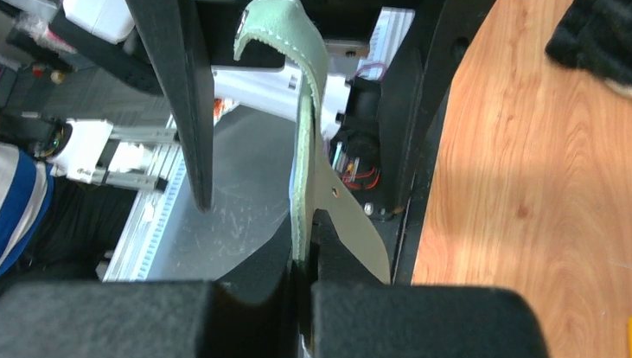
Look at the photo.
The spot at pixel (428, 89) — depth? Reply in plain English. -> The spot at pixel (428, 89) has a depth from the camera of 151 mm.
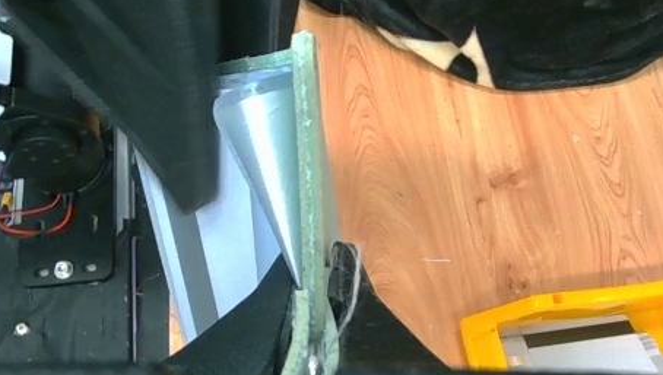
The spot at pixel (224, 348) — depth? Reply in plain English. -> The spot at pixel (224, 348) has a depth from the camera of 85 mm.
